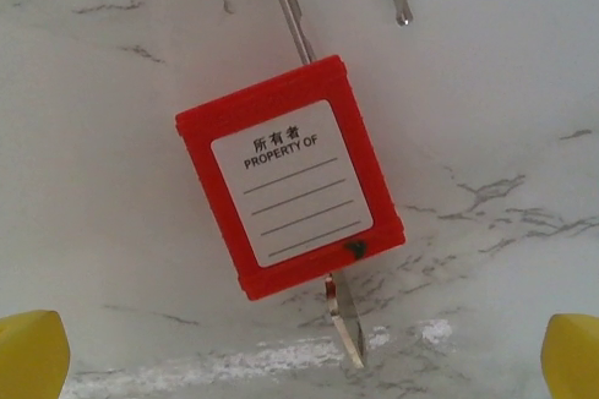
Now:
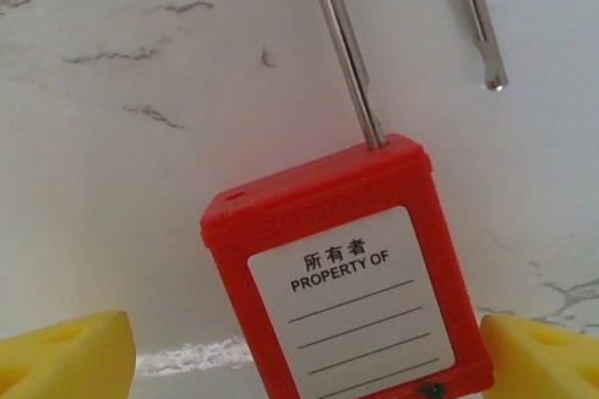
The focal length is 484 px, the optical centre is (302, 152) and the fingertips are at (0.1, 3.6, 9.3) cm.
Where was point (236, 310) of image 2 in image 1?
[203, 184]
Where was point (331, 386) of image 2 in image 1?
[278, 245]
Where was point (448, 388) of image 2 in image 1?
[369, 244]
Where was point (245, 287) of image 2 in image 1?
[210, 165]
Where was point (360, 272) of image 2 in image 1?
[296, 152]
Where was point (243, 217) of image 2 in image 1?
[206, 110]
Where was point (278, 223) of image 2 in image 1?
[233, 114]
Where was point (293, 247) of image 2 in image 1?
[245, 133]
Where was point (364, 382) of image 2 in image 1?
[303, 241]
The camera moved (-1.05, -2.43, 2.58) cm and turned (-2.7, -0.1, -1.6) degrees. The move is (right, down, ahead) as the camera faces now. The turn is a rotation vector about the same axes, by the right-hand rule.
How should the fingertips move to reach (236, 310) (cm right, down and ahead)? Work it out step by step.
Match in image 1: (203, 184)
Lens distortion: small
Without the rotation = (203, 184) rotated by (2.7, 0.1, 1.6) degrees = (204, 158)
Parallax in y = 158 - 310 = -152 px
Pixels from centre = 158 - 152 = 6 px
Depth = (focal length × move down - pixels from centre × move ahead) / parallax = (484 × (-2.43) - 6 × 2.58) / (-152) = (-1176.12 - 15.48) / (-152) = -1191.6 / (-152) = 7.8 cm
Right of the camera = (x - centre x) × depth / focal length = (236 - 302) × 7.8 / 484 = -1.1 cm
Down from the camera = (y - centre y) × depth / focal length = (310 - 152) × 7.8 / 484 = 2.5 cm
From the fingertips = (right, down, depth) - fingertips = (-1.1, 2.5, 7.8) - (0.1, 3.6, 9.3) = (-1.2, -1.1, -1.5) cm
Would closing now pinch that exact spot? maybe
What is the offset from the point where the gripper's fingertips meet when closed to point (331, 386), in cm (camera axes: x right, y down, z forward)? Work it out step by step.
Match in image 1: (278, 245)
Lens distortion: small
Without the rotation = (278, 245) rotated by (2.7, 0.1, 1.6) degrees = (277, 221)
Parallax in y = 221 - 386 = -165 px
Pixels from centre = 221 - 152 = 69 px
Depth = (focal length × move down - pixels from centre × move ahead) / parallax = (484 × (-2.43) - 69 × 2.58) / (-165) = (-1176.12 - 178.02) / (-165) = -1354.14 / (-165) = 8.2 cm
Right of the camera = (x - centre x) × depth / focal length = (331 - 302) × 8.2 / 484 = 0.5 cm
Down from the camera = (y - centre y) × depth / focal length = (386 - 152) × 8.2 / 484 = 4.0 cm
From the fingertips = (right, down, depth) - fingertips = (0.5, 4.0, 8.2) - (0.1, 3.6, 9.3) = (0.4, 0.4, -1.1) cm
Would closing now pinch that exact spot? yes
